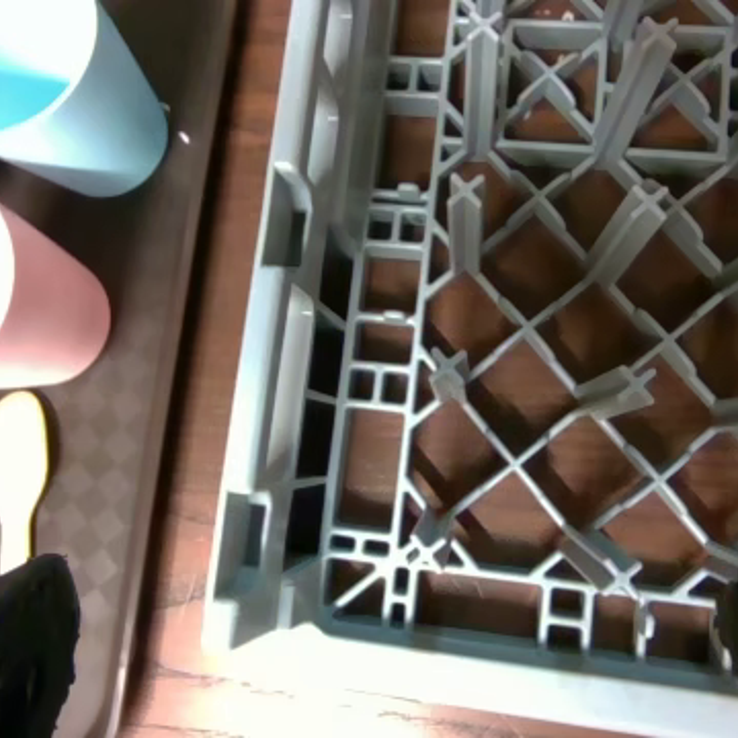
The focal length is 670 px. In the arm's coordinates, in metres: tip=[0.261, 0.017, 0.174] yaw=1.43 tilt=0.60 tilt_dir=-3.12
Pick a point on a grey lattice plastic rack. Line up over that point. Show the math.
Grey lattice plastic rack: at (322, 591)
Going straight down, the gripper lands at: (440, 524)
Offset right in the picture: about -0.047 m
Offset up in the picture: about -0.028 m
Picture right, in the arm's axes = (cos(yaw), sin(yaw)) = (cos(1.43), sin(1.43)) = (0.140, 0.990)
Picture up, in the arm's axes = (-sin(yaw), cos(yaw)) = (-0.990, 0.140)
Move = offset right * picture right + offset up * picture up = -0.047 * (0.140, 0.990) + (-0.028) * (-0.990, 0.140) = (0.021, -0.050) m
Target = tip + move = (0.261, 0.017) + (0.021, -0.050) = (0.282, -0.033) m
Length of the move = sqrt(0.021^2 + (-0.050)^2) = 0.054 m
Lined up before moving (within 0.02 m)? 0.054 >= 0.02, so no
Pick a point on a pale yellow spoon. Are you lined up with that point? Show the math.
Pale yellow spoon: at (13, 437)
Going straight down, the gripper lands at: (440, 524)
Offset right in the picture: about -0.187 m
Offset up in the picture: about 0.033 m
Picture right, in the arm's axes = (cos(yaw), sin(yaw)) = (cos(1.43), sin(1.43)) = (0.140, 0.990)
Picture up, in the arm's axes = (-sin(yaw), cos(yaw)) = (-0.990, 0.140)
Move = offset right * picture right + offset up * picture up = -0.187 * (0.140, 0.990) + 0.033 * (-0.990, 0.140) = (-0.059, -0.181) m
Target = tip + move = (0.261, 0.017) + (-0.059, -0.181) = (0.202, -0.164) m
Length of the move = sqrt((-0.059)^2 + (-0.181)^2) = 0.190 m
Lined up (within 0.02 m)? 0.190 >= 0.02, so no
